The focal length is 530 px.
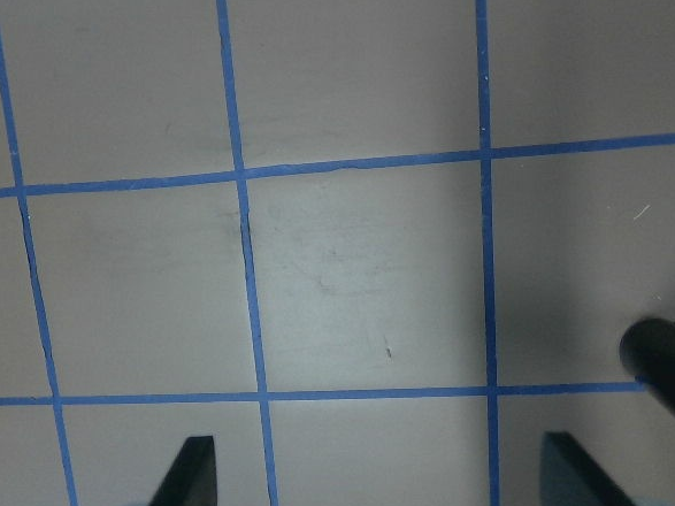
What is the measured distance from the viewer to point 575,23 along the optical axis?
47.8cm

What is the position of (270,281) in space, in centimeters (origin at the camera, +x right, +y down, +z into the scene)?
(-6.9, 2.9, 55.1)

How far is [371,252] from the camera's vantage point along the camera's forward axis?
0.53 m

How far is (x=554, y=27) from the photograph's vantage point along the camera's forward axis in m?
0.48

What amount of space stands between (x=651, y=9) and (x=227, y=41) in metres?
0.39

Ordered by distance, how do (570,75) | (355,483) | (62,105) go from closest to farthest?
(570,75) < (62,105) < (355,483)

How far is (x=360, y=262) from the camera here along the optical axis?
53.7 centimetres

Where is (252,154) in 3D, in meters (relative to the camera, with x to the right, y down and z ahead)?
(-0.085, -0.098, 0.530)

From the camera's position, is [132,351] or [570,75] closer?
[570,75]

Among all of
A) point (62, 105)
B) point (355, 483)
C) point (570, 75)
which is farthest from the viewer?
point (355, 483)

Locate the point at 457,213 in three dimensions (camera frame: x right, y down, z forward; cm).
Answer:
(11.6, -3.9, 51.8)

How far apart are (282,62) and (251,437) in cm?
39.5

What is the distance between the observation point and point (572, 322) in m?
0.53

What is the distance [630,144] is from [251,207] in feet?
1.20

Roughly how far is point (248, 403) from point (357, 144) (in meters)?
0.30

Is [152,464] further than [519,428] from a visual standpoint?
Yes

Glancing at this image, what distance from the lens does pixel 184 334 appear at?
57.1 centimetres

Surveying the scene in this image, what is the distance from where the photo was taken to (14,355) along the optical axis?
599mm

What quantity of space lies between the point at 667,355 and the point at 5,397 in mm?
685

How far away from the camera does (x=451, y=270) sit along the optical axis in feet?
1.73

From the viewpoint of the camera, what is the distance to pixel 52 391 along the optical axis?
1.975 ft

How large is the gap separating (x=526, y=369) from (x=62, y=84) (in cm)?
55.2
